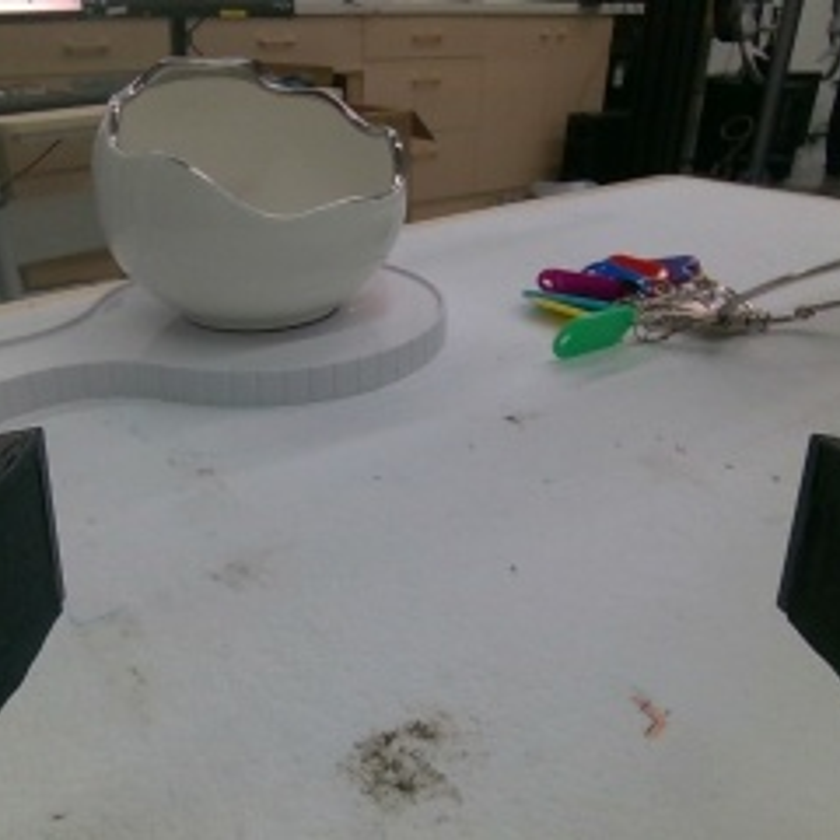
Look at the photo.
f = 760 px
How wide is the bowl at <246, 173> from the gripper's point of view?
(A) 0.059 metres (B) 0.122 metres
B

